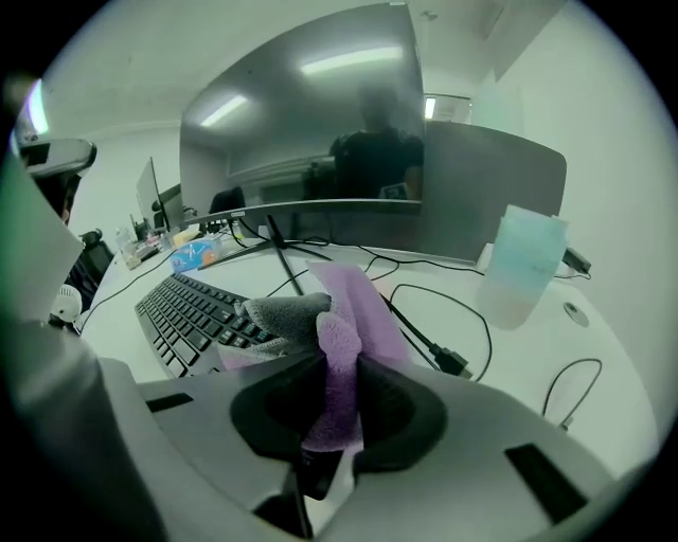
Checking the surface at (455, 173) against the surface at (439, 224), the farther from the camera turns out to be the surface at (439, 224).
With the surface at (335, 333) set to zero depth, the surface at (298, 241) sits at 31.0 cm.
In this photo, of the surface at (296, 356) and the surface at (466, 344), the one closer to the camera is the surface at (296, 356).
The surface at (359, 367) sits 9.2 cm from the camera.
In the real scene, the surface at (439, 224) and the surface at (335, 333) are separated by 28.4 cm, point to point.
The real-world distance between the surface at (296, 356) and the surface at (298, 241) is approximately 35.9 cm.
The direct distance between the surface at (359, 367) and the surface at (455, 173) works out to 31.3 cm.
